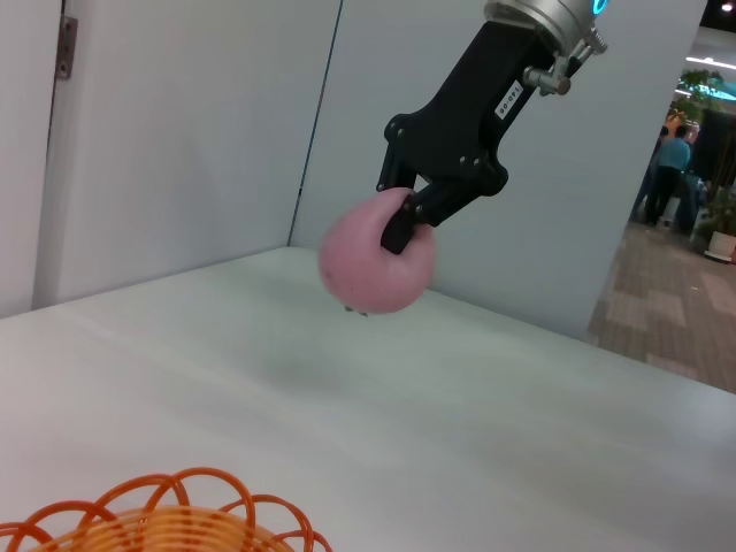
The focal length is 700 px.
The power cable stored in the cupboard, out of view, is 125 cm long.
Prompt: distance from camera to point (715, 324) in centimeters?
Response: 323.6

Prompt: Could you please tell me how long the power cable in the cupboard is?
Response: The power cable is 125 cm long.

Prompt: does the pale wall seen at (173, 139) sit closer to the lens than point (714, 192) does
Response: yes

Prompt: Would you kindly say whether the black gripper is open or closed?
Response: Closed around a pink object

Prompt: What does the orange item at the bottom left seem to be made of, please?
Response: It seems to be made of woven wicker or a similar cane-like material.

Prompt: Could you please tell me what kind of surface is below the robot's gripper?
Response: A plain white tabletop

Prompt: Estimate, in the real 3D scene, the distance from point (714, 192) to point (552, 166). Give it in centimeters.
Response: 396.8

